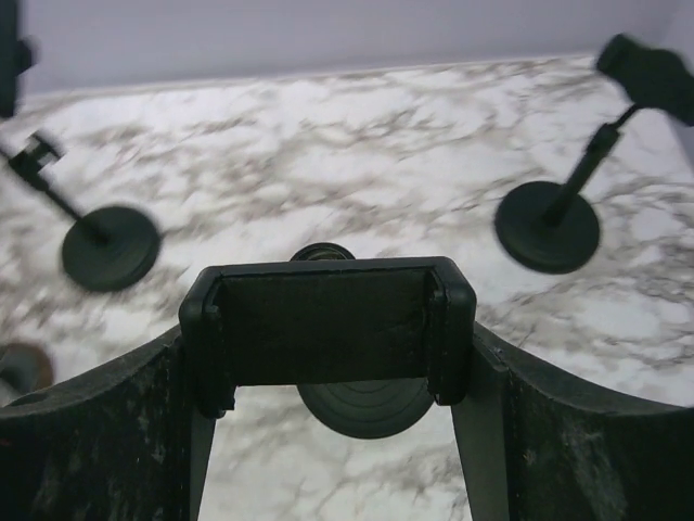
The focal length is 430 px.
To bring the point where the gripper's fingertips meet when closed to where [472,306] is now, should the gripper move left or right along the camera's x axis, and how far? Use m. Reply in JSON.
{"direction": "right", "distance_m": 0.037}

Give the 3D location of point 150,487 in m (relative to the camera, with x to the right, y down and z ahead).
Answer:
(-0.042, 0.047, 0.089)

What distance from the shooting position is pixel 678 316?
42.1 centimetres

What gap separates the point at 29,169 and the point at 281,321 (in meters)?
0.368

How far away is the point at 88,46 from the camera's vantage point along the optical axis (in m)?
0.559

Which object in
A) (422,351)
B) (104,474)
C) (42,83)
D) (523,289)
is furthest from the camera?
(42,83)

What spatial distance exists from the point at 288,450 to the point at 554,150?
45.6 cm

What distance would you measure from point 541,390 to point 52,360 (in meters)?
0.502

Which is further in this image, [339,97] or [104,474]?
[339,97]

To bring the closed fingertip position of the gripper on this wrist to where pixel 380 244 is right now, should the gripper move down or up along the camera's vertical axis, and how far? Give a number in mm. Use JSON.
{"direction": "up", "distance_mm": 40}

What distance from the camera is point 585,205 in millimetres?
462

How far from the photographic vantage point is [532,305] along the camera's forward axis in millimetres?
434

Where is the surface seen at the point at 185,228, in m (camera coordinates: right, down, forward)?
(-0.193, -0.041, 0.497)

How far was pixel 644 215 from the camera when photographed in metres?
0.473

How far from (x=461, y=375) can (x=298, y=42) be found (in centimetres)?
56.7

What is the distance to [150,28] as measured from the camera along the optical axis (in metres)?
0.540

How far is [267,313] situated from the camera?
11.7cm

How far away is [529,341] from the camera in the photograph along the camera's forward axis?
41.8cm

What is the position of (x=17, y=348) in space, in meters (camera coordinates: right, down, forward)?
(-0.343, 0.088, 0.433)

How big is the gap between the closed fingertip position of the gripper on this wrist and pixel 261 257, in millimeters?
339

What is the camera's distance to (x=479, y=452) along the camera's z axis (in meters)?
0.103

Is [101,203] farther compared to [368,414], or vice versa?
[101,203]

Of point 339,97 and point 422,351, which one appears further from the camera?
point 339,97

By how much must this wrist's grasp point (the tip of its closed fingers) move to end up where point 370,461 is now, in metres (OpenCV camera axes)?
(0.024, 0.158, 0.230)

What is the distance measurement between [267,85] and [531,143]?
0.364 metres

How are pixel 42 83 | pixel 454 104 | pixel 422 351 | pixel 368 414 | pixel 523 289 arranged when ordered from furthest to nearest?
1. pixel 42 83
2. pixel 454 104
3. pixel 523 289
4. pixel 368 414
5. pixel 422 351

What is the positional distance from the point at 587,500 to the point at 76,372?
1.604 feet
